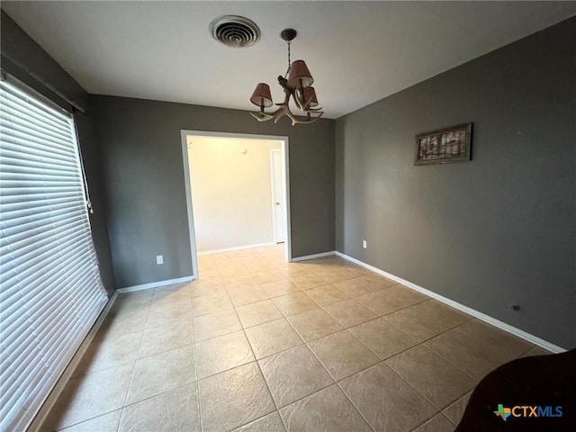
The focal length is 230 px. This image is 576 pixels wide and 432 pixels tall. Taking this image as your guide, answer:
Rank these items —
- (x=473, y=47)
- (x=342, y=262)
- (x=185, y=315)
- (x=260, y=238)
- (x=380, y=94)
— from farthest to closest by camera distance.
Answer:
(x=260, y=238), (x=342, y=262), (x=380, y=94), (x=185, y=315), (x=473, y=47)

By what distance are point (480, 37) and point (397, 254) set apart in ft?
7.26

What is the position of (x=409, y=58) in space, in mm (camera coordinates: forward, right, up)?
(2018, 1054, 1357)

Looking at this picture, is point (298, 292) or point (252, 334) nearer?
point (252, 334)

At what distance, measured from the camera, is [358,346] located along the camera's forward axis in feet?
6.13

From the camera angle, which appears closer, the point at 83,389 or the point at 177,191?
the point at 83,389

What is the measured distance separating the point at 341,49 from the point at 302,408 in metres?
2.51

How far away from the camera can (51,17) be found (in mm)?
1440

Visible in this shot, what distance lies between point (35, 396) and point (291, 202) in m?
3.08

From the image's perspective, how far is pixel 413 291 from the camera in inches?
109

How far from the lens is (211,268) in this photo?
3.71m

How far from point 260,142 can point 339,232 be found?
238 cm

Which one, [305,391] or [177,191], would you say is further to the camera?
[177,191]

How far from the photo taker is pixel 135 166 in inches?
110

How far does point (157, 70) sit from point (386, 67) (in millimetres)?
2095

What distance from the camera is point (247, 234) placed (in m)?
4.87

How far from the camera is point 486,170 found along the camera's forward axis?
80.0 inches

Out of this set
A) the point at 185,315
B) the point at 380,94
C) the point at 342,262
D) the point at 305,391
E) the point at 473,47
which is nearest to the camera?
the point at 305,391

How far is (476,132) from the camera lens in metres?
2.07

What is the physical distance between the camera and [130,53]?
1841 millimetres

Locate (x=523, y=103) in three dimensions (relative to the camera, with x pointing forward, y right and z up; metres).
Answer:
(1.78, 1.79, 0.86)

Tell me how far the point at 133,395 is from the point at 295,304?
1.50m

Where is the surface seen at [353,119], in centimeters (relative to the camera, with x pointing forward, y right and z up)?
(350, 98, 145)
